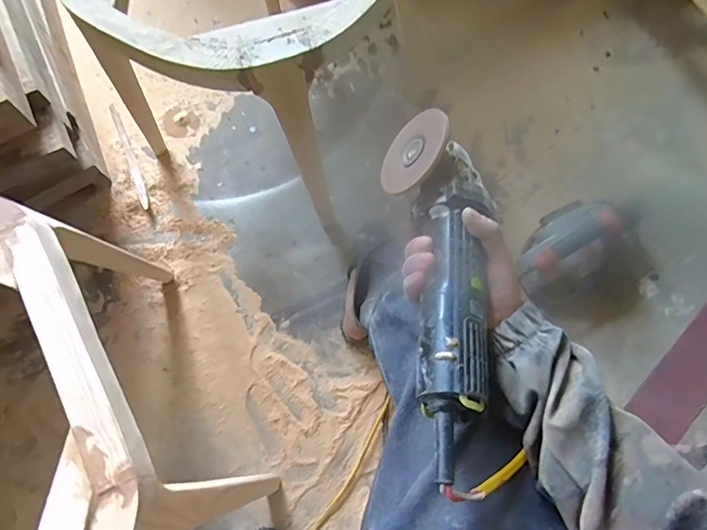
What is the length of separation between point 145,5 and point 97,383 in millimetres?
1201

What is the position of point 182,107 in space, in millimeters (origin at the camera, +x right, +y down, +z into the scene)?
(-432, -395, 1186)

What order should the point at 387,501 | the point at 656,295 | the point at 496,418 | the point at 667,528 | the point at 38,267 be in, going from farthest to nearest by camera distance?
the point at 656,295 > the point at 38,267 > the point at 387,501 > the point at 496,418 > the point at 667,528

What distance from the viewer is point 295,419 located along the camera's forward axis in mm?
929

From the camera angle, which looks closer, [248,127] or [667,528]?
[667,528]

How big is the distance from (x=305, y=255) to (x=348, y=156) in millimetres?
326

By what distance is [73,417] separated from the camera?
504 mm

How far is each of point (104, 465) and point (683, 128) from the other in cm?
129.6

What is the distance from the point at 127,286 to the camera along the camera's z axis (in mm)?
1042

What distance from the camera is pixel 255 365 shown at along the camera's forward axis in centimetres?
96.4

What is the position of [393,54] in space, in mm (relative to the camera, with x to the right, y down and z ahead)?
(99, -529, 1184)

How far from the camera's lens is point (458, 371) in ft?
1.21

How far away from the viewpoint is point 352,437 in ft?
2.98

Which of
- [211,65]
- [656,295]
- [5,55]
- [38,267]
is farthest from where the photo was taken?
[656,295]

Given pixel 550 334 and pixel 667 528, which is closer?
pixel 667 528

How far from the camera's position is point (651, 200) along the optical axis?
3.456 feet

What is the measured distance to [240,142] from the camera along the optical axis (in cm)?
114.5

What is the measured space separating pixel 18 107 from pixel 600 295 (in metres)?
1.08

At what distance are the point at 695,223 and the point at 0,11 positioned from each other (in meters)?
1.46

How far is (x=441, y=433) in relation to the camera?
0.36 meters

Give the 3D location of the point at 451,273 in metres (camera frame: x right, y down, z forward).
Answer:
(0.086, 0.008, 0.415)

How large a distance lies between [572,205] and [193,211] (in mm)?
847

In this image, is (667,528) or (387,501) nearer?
(667,528)
